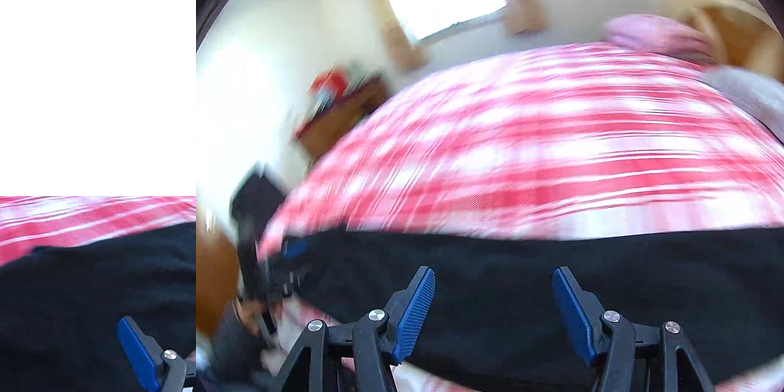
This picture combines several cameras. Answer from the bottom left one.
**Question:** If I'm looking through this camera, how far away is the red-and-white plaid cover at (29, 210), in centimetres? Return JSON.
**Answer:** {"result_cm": 25.1}

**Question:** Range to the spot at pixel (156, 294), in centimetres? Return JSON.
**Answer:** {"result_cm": 18.0}

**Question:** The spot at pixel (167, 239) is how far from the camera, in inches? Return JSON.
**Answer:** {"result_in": 9.3}

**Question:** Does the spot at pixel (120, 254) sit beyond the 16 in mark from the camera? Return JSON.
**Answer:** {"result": false}

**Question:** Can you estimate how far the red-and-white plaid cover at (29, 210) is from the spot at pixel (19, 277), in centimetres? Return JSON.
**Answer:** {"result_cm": 16.9}

